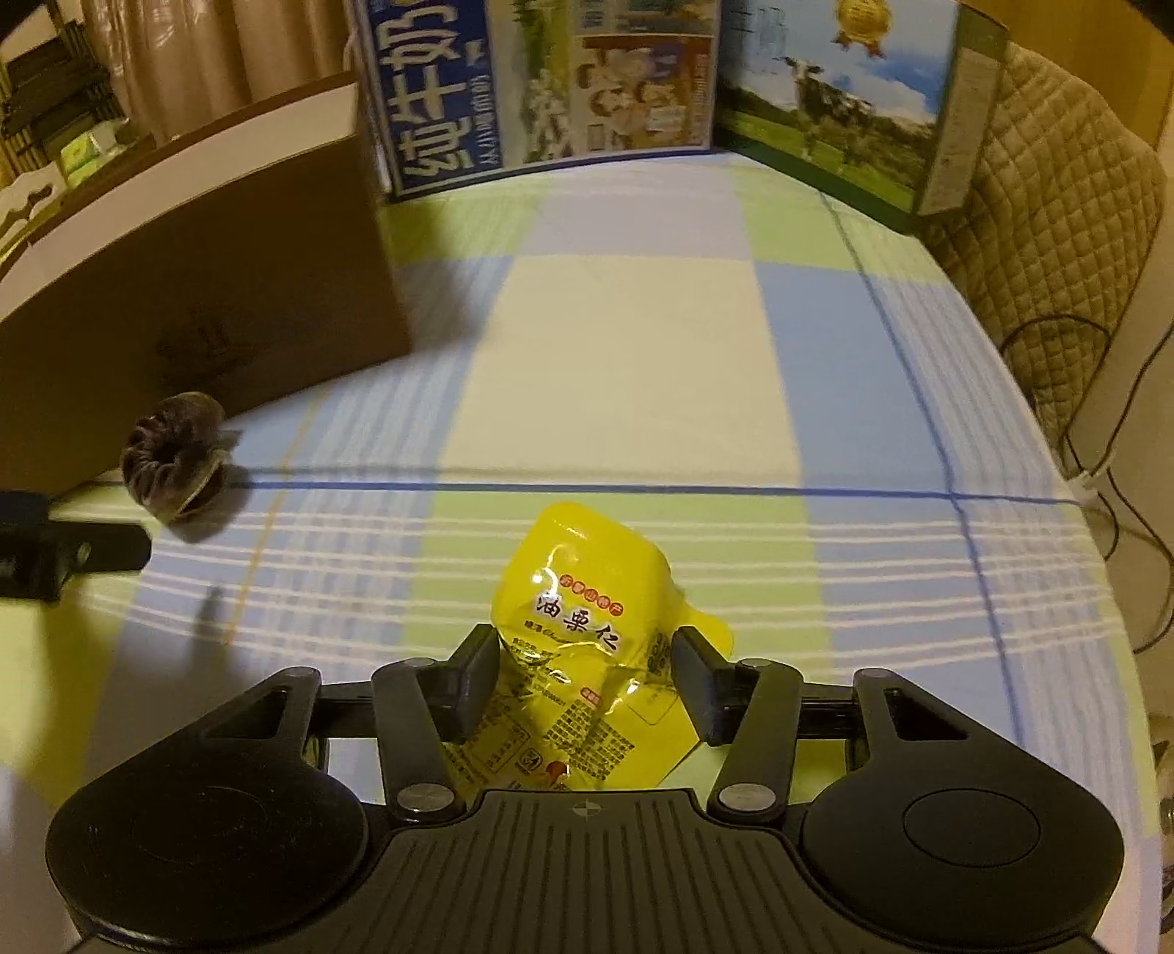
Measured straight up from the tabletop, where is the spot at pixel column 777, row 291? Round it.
0 centimetres
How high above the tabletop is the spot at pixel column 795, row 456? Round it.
0 centimetres
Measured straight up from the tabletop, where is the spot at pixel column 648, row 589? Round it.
4 centimetres
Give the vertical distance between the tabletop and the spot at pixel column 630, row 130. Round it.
3 centimetres
